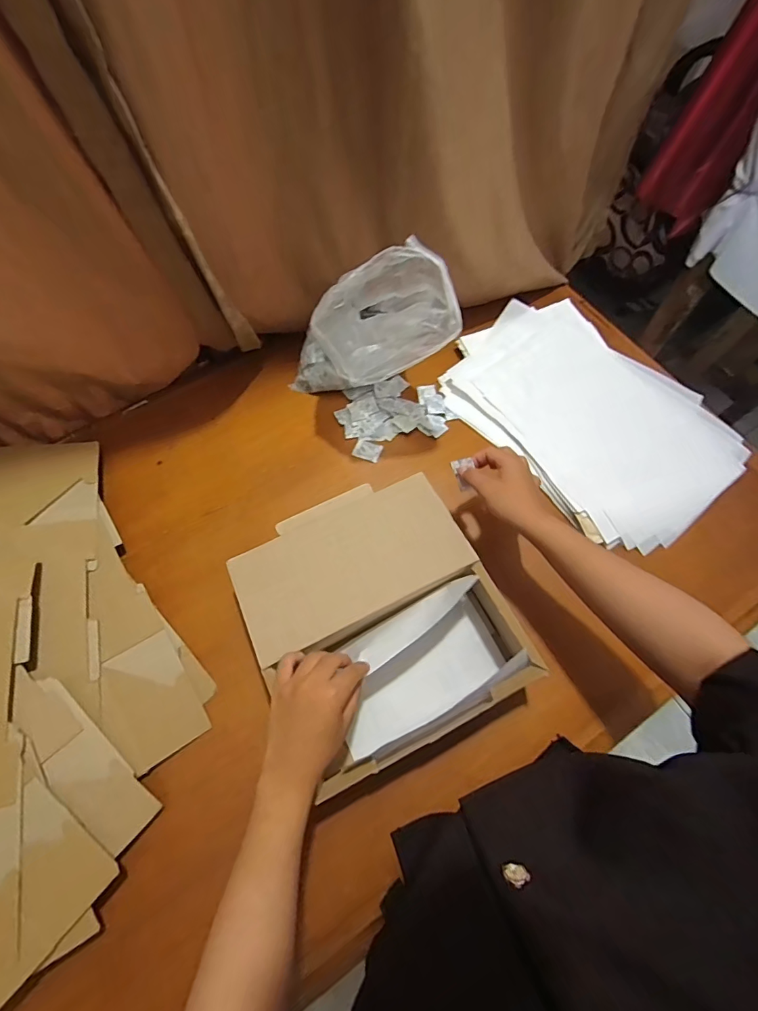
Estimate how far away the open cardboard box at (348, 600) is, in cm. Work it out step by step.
Endpoints: (307, 509), (436, 741)
Physical size ≈ 31.9 cm
Apparent size = √((436 − 307)² + (741 − 509)²) = 265 px
Focal length ≈ 440 px
Depth = focal length × physical size ÷ apparent size = 440 × 31.9 ÷ 265 = 53.0 cm
